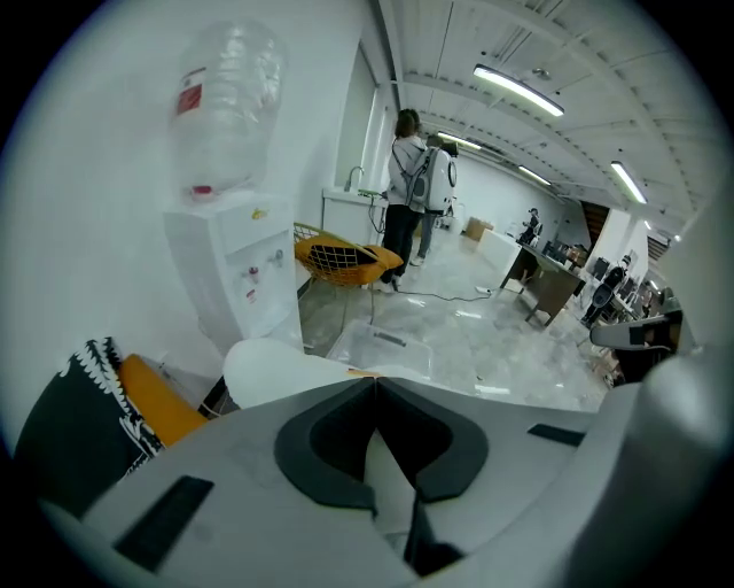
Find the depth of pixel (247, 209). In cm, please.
33.2
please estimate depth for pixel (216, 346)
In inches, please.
23.1
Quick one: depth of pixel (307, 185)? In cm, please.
98.4
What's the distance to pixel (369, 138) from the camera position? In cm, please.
212.7
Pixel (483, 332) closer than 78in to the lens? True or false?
true
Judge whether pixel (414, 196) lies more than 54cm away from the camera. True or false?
true
